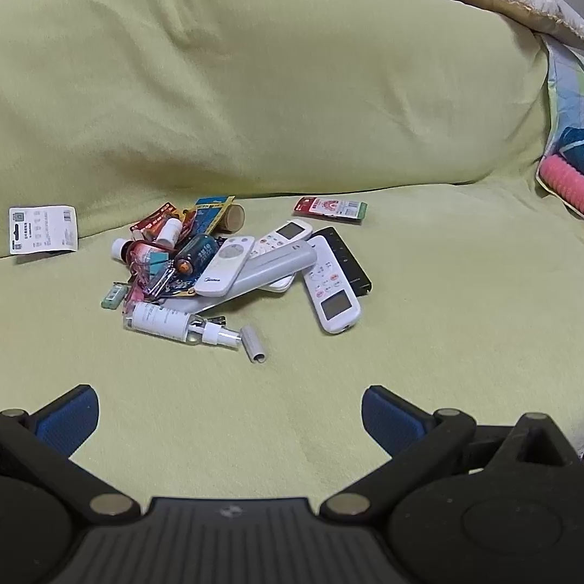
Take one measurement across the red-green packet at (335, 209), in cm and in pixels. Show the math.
Real size ≈ 12.0 cm
Edge pixels: (295, 204), (365, 213)
Size in pixels = sqrt((365 - 295)^2 + (213 - 204)^2) = 71 px
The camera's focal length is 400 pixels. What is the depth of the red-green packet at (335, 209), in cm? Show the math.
Distance = focal length * real size / size in pixels = 400 * 12.0 / 71 = 67.6 cm
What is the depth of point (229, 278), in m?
0.453
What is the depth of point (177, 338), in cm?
42.7
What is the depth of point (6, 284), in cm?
54.6
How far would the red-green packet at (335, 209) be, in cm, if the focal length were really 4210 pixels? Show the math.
Distance = focal length * real size / size in pixels = 4210 * 12.0 / 71 = 711.5 cm
